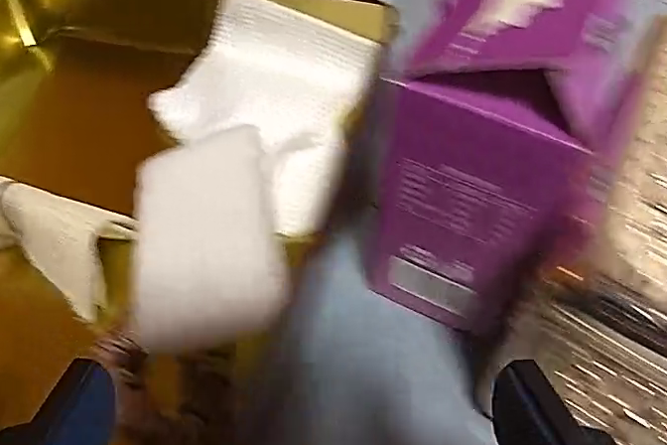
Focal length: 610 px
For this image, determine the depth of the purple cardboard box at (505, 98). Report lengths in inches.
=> 6.4 inches, roughly.
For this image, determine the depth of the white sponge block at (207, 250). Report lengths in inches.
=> 8.4 inches, roughly.
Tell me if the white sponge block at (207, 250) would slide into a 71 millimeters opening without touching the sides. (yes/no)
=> yes
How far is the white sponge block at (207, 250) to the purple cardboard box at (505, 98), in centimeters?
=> 11.3 centimeters or so.
